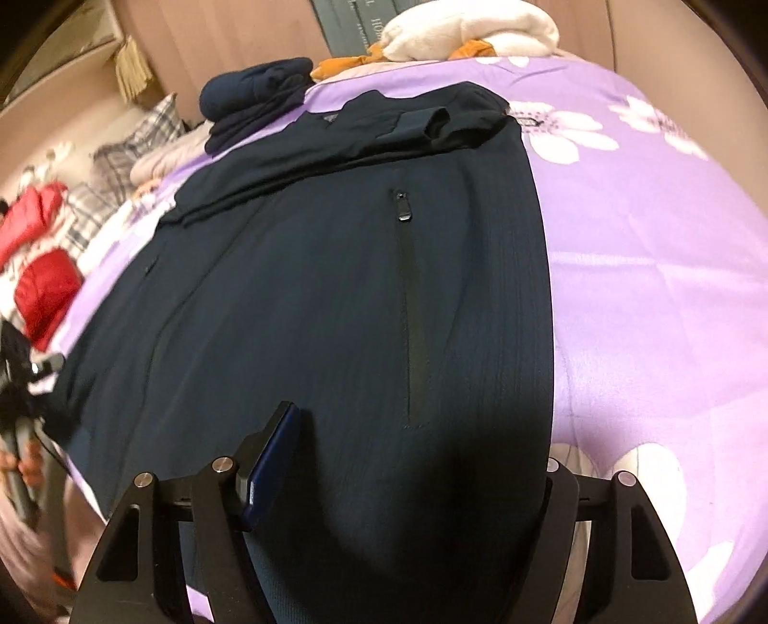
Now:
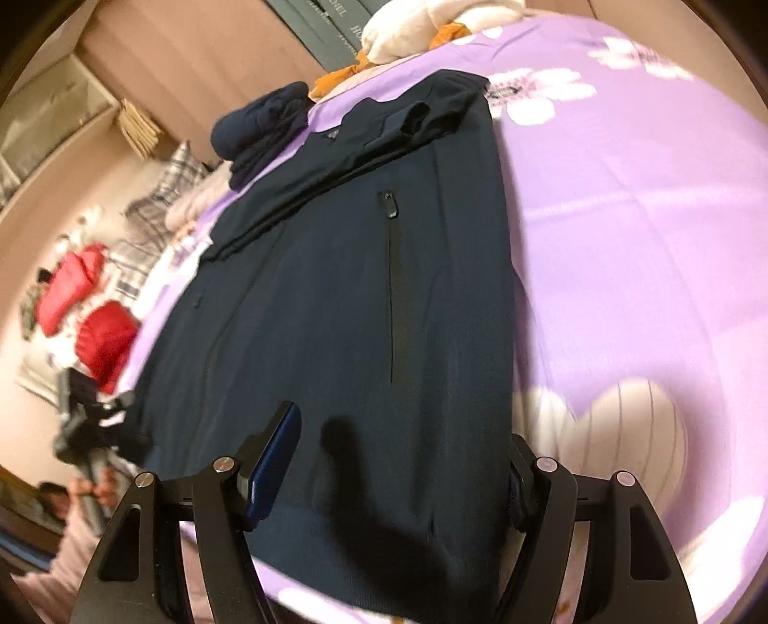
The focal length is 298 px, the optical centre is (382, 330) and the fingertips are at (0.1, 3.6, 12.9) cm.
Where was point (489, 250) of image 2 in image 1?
[529, 285]
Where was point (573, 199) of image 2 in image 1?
[598, 252]
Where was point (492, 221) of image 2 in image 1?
[530, 254]
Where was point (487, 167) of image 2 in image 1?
[523, 195]
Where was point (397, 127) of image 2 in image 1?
[419, 127]
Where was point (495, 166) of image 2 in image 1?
[532, 196]
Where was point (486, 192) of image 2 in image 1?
[522, 221]
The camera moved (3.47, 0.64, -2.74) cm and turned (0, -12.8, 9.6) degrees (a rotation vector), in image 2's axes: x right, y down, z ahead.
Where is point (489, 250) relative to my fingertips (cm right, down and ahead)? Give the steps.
Same point in image 1: (529, 285)
Lens distortion: small
Without the rotation = (529, 285) rotated by (0, 12.8, -9.6) degrees = (612, 245)
Parallax in x = 612 - 489 = 123 px
Pixels from centre = 612 - 382 = 230 px
Depth = (focal length * move right - pixels from centre * move ahead) / parallax = (298 * 3.47 - 230 * (-2.74)) / 123 = (1034.06 - (-630.2)) / 123 = 1664.26 / 123 = 13.5 cm
Right of the camera: about 5.2 cm
Down from the camera: about -3.9 cm
Offset = (right, down, depth) - fingertips = (5.2, -3.9, 13.5) - (0.1, 3.6, 12.9) = (5.1, -7.5, 0.6) cm
If I closed now, would that point be between the fingertips? no
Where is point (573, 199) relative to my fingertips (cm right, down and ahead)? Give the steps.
Same point in image 1: (598, 252)
Lens distortion: too large to triangulate
Estimated depth: about 13.2 cm
Right of the camera: about 10.9 cm
Down from the camera: about -7.5 cm
Offset = (right, down, depth) - fingertips = (10.9, -7.5, 13.2) - (0.1, 3.6, 12.9) = (10.8, -11.1, 0.3) cm
If I closed now, would that point be between the fingertips? no
